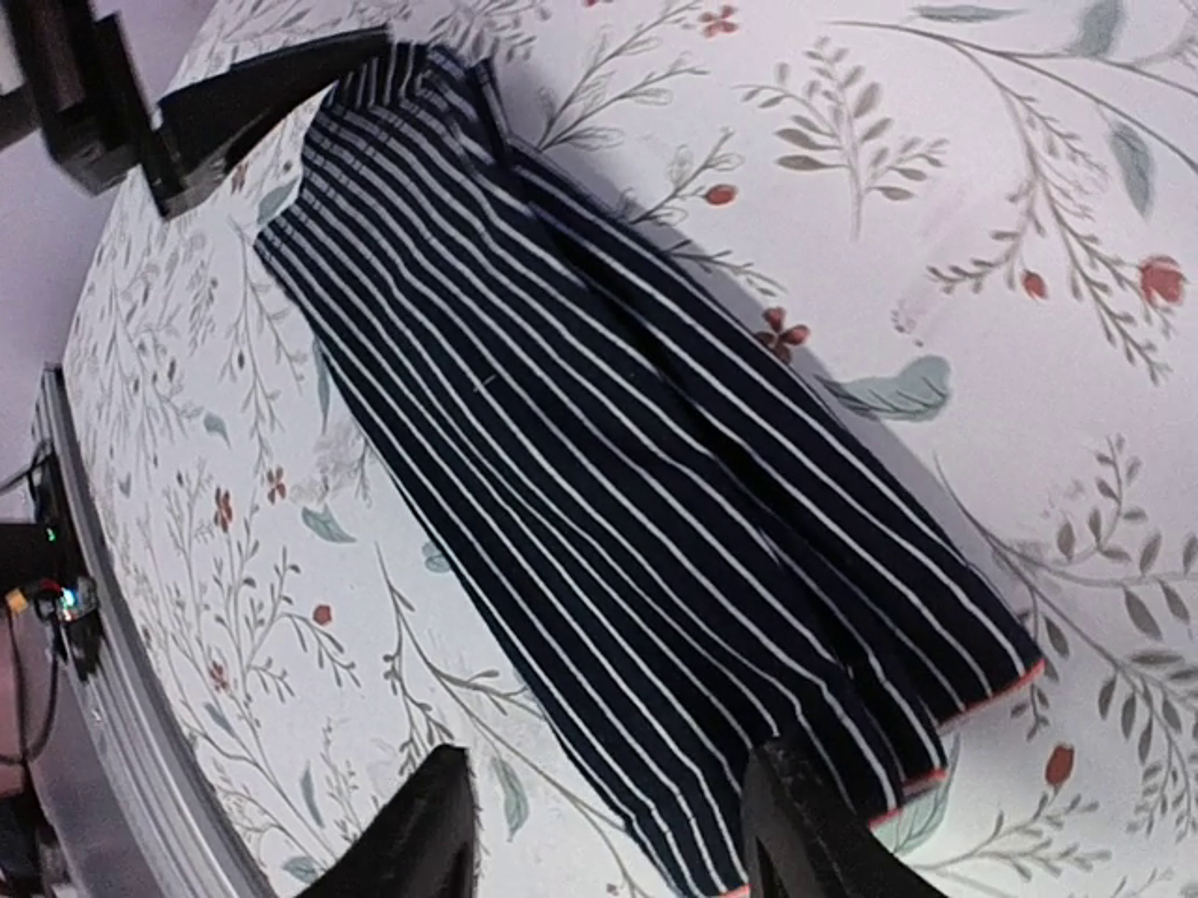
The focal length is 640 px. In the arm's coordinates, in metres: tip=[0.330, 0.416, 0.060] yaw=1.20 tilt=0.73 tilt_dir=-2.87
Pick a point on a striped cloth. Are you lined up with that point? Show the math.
Striped cloth: pixel (704, 579)
Going straight down, the gripper lands at: (695, 708)
Error right in the image ≈ 0.003 m
Error up in the image ≈ 0.029 m
Image right, in the arm's axes = (cos(yaw), sin(yaw)) = (cos(1.20), sin(1.20)) = (0.362, 0.932)
Image up, in the arm's axes = (-sin(yaw), cos(yaw)) = (-0.932, 0.362)
Move = error right × image right + error up × image up = 0.003 × (0.362, 0.932) + 0.029 × (-0.932, 0.362) = (-0.026, 0.013) m
Target = tip + move = (0.330, 0.416) + (-0.026, 0.013) = (0.304, 0.429) m
Distance to move = √((-0.026)² + 0.013²) = 0.029 m
Lined up (within 0.02 m)? 0.029 ≥ 0.02, so no
